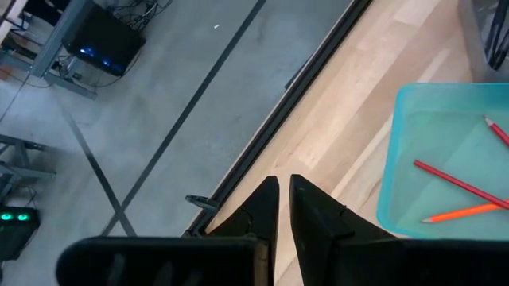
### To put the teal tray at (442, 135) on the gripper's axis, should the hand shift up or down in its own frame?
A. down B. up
A

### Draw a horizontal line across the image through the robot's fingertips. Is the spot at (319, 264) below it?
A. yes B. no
A

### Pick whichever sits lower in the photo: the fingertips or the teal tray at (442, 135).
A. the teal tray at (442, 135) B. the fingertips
B

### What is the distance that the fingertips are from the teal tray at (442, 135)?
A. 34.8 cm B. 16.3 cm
A

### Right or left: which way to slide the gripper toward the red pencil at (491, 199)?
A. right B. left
A

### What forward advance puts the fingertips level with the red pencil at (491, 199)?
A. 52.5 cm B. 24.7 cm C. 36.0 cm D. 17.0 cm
D

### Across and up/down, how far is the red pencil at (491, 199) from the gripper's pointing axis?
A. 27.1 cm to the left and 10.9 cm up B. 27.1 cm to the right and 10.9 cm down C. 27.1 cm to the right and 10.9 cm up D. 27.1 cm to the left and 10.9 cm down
B

